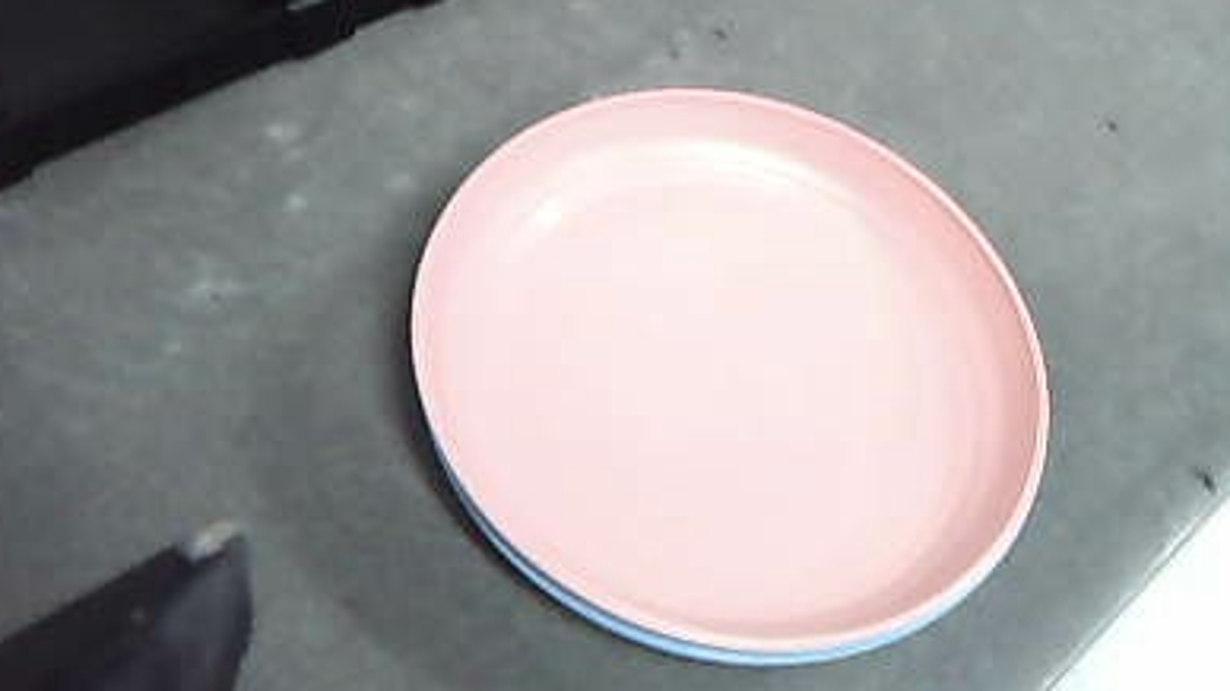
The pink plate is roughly 0.20 metres across.
